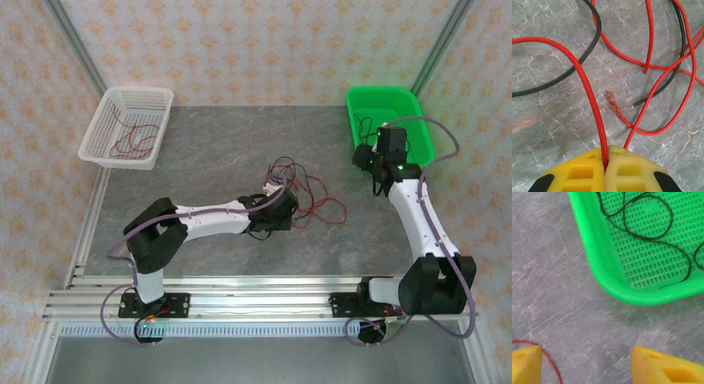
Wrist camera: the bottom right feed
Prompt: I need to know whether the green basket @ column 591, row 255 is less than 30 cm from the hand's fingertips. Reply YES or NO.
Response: YES

